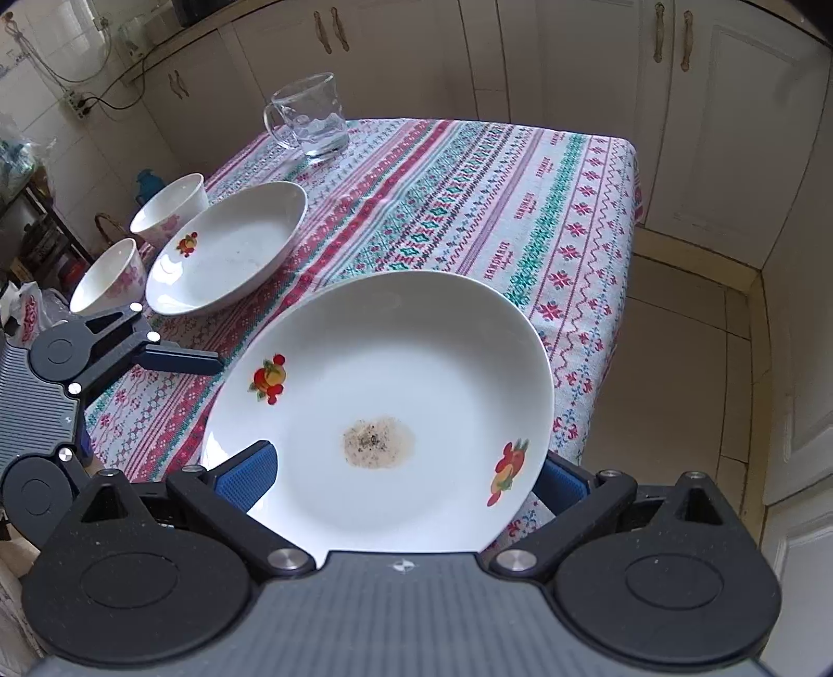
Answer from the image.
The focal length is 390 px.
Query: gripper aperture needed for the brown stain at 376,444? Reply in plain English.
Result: My estimate is 1.5 inches.
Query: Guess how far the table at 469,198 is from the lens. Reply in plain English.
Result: It's roughly 12.5 inches from the lens.
